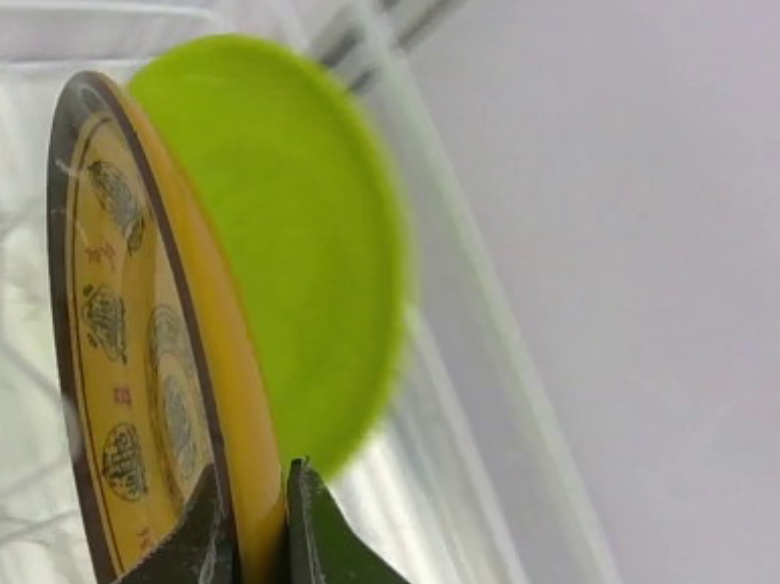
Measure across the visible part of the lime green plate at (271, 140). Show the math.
Actual size ≈ 12.4 cm
Edge pixels: (221, 36), (378, 416)
Size in pixels = √((378 − 221)² + (416 − 36)²) = 411 px
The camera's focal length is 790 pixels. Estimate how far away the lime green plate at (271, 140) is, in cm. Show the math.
Depth = focal length × actual size / size in pixels = 790 × 12.4 / 411 = 23.8 cm
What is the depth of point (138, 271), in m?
0.189
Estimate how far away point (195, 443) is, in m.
0.182
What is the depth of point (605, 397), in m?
0.360
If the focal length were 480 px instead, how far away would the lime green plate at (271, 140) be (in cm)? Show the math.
Depth = focal length × actual size / size in pixels = 480 × 12.4 / 411 = 14.5 cm
